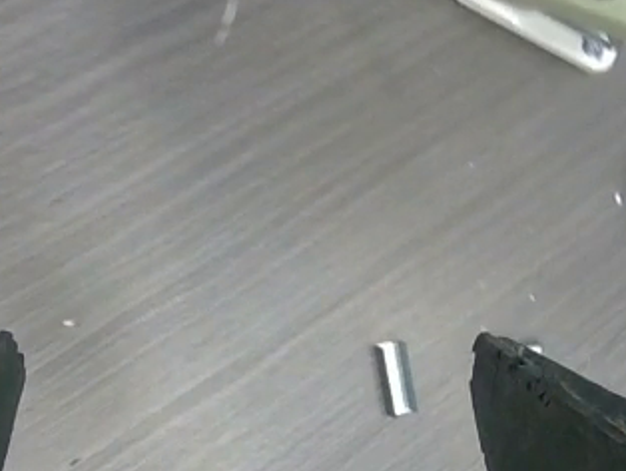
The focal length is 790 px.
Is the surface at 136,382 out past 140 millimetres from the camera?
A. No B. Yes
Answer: B.
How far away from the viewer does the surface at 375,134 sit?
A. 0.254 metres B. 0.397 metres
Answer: B.
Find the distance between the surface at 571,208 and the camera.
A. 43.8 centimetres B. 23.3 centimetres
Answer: A.
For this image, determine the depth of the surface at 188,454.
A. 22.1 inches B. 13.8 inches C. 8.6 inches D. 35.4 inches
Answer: B.
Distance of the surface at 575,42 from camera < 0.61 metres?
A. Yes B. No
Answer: A.
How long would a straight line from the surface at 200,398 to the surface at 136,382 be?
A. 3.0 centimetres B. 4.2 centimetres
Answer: A.
